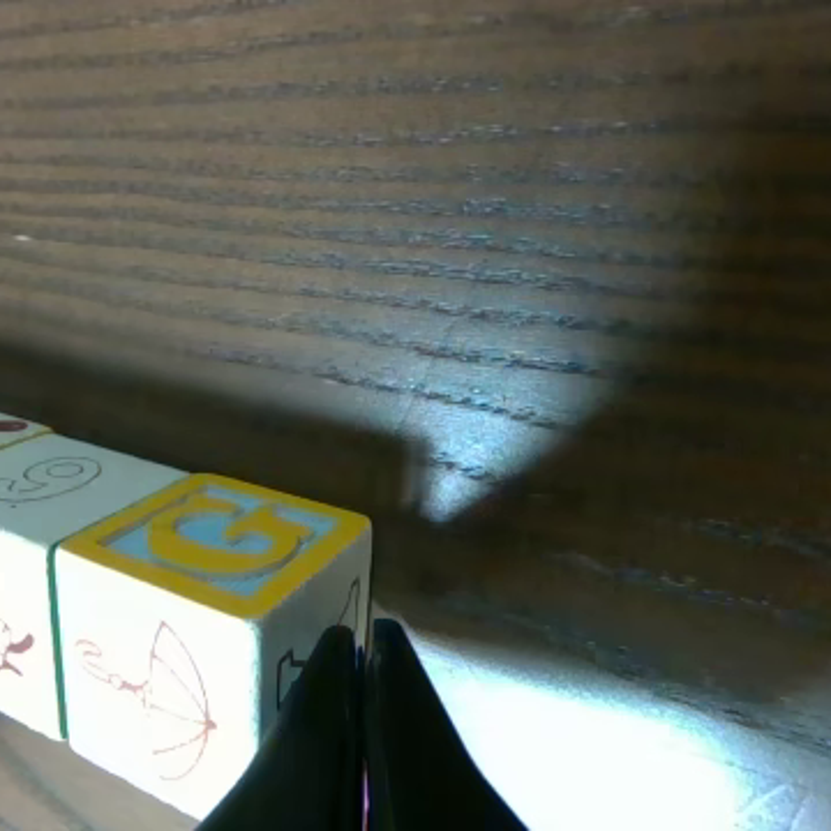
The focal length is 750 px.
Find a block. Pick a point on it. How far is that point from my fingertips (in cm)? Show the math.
Where the fingertips would meet: pixel (346, 687), depth ≈ 9.5 cm
Block: pixel (208, 580), depth ≈ 8.3 cm
Forward = object depth - fingertip depth = 8.3 - 9.5 = -1.2 cm
Right of the fingertips ≈ -1.5 cm
Down from the fingertips ≈ -1.6 cm
Straight-line distance = √(forward² + right² + down²) = √((-1.2)² + (-1.5)² + (-1.6)²) = 2.5 cm
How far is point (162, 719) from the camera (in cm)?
8.4
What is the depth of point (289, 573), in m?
0.085
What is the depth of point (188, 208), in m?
0.104
